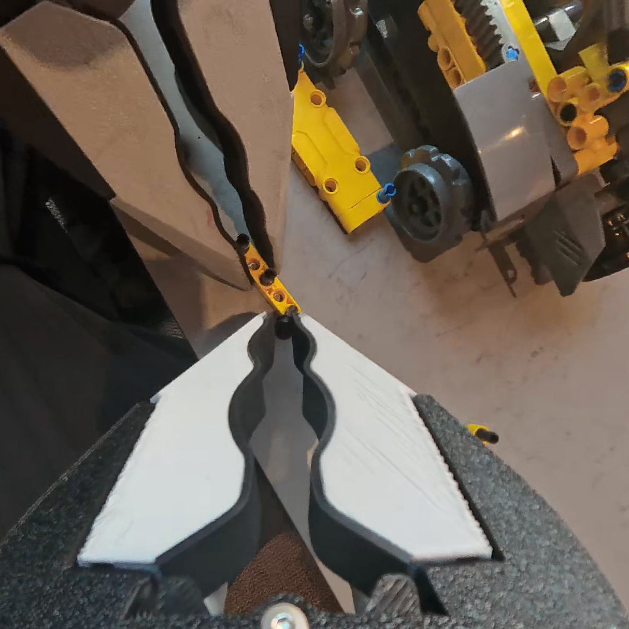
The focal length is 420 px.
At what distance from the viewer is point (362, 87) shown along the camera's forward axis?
7.78 inches

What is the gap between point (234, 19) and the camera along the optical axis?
0.116 metres

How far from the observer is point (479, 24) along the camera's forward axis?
151 millimetres

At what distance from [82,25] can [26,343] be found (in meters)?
0.210

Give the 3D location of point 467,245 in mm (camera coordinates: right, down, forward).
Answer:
(68, -29, 200)

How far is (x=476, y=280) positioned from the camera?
0.651 ft

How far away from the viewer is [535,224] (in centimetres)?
17.5

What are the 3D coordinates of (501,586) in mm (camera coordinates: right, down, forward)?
(27, 40, 58)

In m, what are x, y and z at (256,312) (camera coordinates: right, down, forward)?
(-0.025, 0.001, 0.174)

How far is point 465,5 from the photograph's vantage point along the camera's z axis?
15.4cm

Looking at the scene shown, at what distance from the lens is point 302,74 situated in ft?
0.603

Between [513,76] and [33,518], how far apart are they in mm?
165

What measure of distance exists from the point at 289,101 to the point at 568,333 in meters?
0.163

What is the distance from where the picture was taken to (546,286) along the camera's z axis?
0.676 ft

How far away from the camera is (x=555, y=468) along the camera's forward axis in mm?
195
